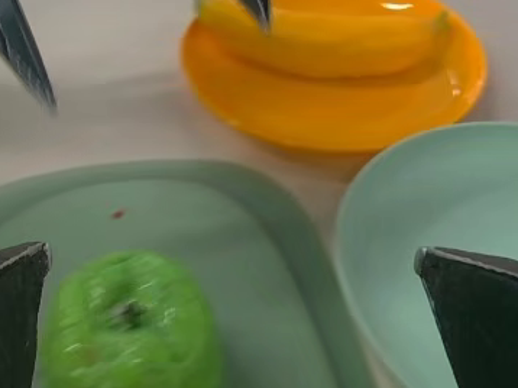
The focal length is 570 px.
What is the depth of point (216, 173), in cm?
31.9
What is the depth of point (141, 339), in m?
0.186
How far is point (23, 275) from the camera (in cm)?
8.4
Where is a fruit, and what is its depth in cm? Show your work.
Pixel: (129, 343)
Endpoints: (45, 376), (214, 332)
Span in the image = sqrt((214 - 45)^2 + (376 - 332)^2) = 175 px
True span ≈ 5.9 cm
Distance from the camera = focal length * true span / span in the image = 570 * 5.9 / 175 = 19.2 cm
